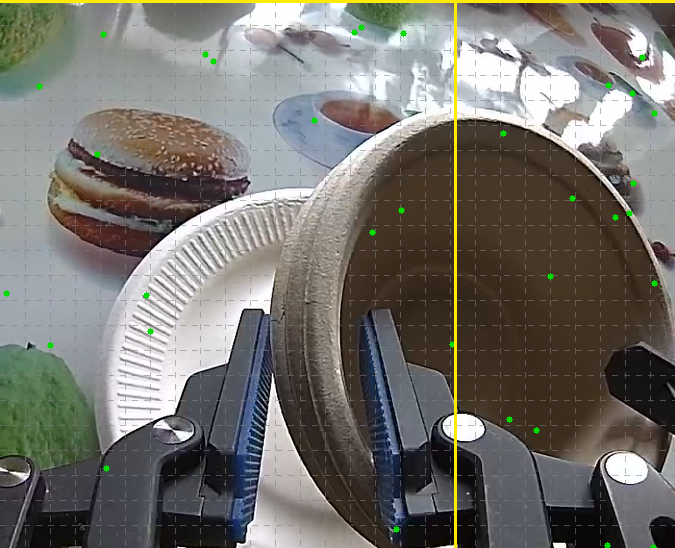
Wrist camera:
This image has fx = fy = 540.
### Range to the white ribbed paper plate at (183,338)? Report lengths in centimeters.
about 19.2 centimetres

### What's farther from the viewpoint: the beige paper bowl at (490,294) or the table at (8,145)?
the table

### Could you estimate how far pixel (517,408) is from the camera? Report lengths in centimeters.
about 18.1 centimetres

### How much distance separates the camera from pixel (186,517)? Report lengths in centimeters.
about 7.1 centimetres

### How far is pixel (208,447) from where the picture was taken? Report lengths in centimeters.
about 8.1 centimetres

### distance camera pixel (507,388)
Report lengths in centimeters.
about 18.4 centimetres

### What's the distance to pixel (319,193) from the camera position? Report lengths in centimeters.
about 12.3 centimetres

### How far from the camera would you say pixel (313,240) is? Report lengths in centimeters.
about 11.4 centimetres

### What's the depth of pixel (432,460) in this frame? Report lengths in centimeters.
about 8.1 centimetres

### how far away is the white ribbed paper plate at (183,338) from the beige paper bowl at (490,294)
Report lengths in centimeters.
about 11.1 centimetres

